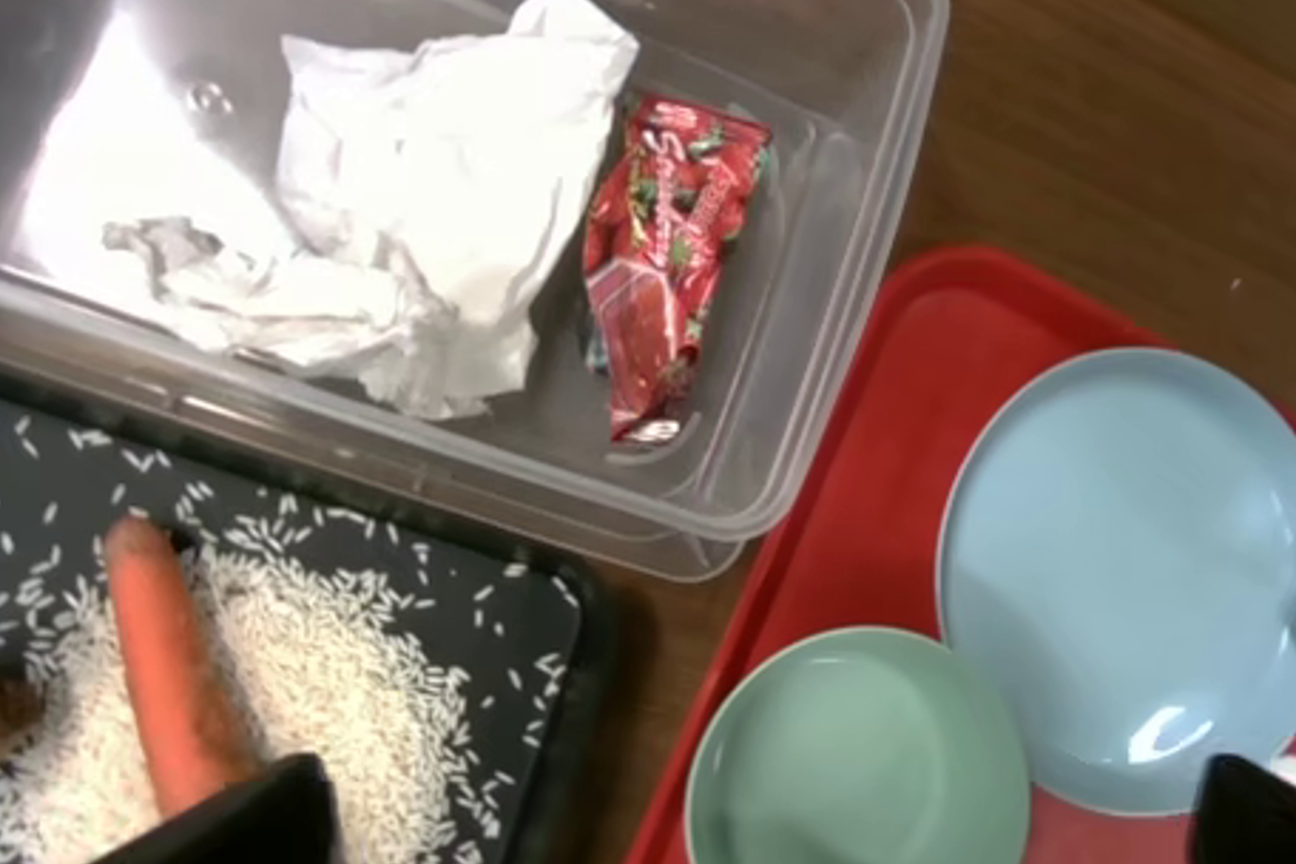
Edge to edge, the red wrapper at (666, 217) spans 4.7cm.
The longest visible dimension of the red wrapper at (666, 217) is 11.1cm.
